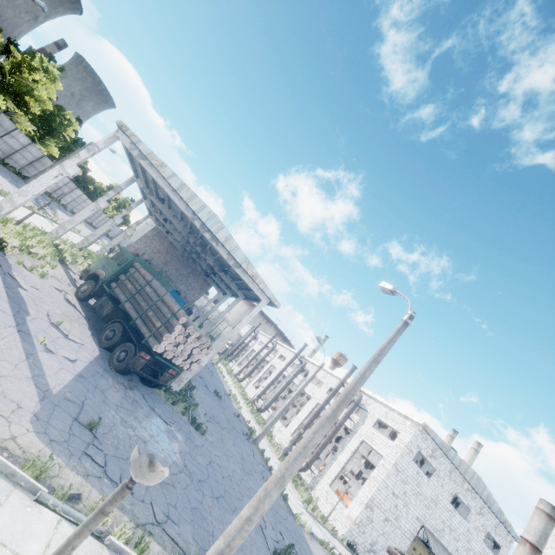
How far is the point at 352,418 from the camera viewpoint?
29.7m

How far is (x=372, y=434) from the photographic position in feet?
87.5

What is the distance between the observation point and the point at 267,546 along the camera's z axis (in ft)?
35.4

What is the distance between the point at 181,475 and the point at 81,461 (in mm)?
4303

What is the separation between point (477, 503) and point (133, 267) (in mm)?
36727

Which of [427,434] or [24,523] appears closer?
[24,523]

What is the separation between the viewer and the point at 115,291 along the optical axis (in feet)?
46.6

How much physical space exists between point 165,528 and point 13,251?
13.1 metres

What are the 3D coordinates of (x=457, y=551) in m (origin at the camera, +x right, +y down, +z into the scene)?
(16.53, 25.21, 25.48)

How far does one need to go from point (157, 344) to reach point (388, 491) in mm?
23482

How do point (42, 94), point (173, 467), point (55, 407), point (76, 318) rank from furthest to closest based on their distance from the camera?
1. point (42, 94)
2. point (76, 318)
3. point (173, 467)
4. point (55, 407)

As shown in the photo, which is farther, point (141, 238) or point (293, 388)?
point (293, 388)

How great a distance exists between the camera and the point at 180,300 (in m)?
31.3

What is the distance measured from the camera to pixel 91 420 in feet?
25.1

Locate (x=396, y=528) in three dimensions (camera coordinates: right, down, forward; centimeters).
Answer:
(996, 2098, 2319)

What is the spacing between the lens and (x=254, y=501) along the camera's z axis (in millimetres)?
6957

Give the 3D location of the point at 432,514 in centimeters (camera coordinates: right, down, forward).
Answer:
(1369, 2098, 2455)

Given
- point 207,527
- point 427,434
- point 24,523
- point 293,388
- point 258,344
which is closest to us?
point 24,523

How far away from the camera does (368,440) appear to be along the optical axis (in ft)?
86.4

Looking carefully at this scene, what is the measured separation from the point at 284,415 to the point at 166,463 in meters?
32.8

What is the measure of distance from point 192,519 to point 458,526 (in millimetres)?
30333

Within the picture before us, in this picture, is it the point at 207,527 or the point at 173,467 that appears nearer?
the point at 207,527

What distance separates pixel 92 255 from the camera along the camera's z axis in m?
29.3
